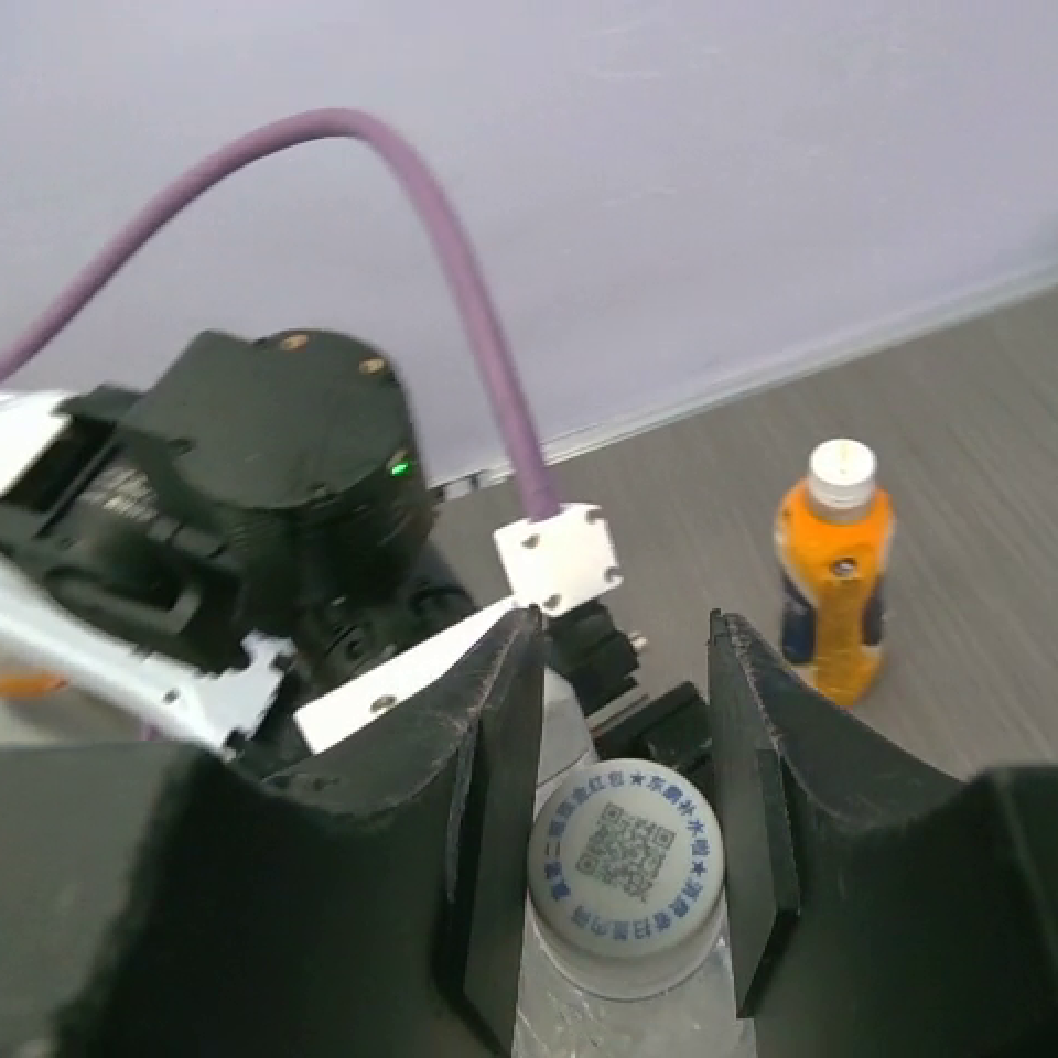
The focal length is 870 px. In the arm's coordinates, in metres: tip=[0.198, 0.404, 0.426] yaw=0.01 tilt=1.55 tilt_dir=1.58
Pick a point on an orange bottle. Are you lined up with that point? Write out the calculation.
Orange bottle: pixel (834, 530)
Going straight down, the gripper lands at: (749, 1028)
Error right in the image ~ 0.065 m
Error up in the image ~ 0.185 m
Image right, in the arm's axes = (cos(yaw), sin(yaw)) = (cos(0.01), sin(0.01)) = (1.000, 0.010)
Image up, in the arm's axes = (-sin(yaw), cos(yaw)) = (-0.010, 1.000)
Move = error right * image right + error up * image up = 0.065 * (1.000, 0.010) + 0.185 * (-0.010, 1.000) = (0.063, 0.186) m
Goal = tip + move = (0.198, 0.404) + (0.063, 0.186) = (0.261, 0.590) m
Length of the move = sqrt(0.063**2 + 0.186**2) = 0.196 m
Lined up (within 0.02 m)? 0.196 >= 0.02, so no
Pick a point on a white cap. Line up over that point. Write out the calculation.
White cap: pixel (624, 847)
Going straight down, the gripper lands at: (749, 1028)
Error right in the image ~ 0.003 m
Error up in the image ~ -0.042 m (as if seen from straight overhead; perspective puts the point's pixel above the landing spot)
Image right, in the arm's axes = (cos(yaw), sin(yaw)) = (cos(0.01), sin(0.01)) = (1.000, 0.010)
Image up, in the arm's axes = (-sin(yaw), cos(yaw)) = (-0.010, 1.000)
Move = error right * image right + error up * image up = 0.003 * (1.000, 0.010) + (-0.042) * (-0.010, 1.000) = (0.003, -0.042) m
Goal = tip + move = (0.198, 0.404) + (0.003, -0.042) = (0.201, 0.362) m
Length of the move = sqrt(0.003**2 + (-0.042)**2) = 0.042 m
Lined up already (within 0.02 m)? 0.042 >= 0.02, so no
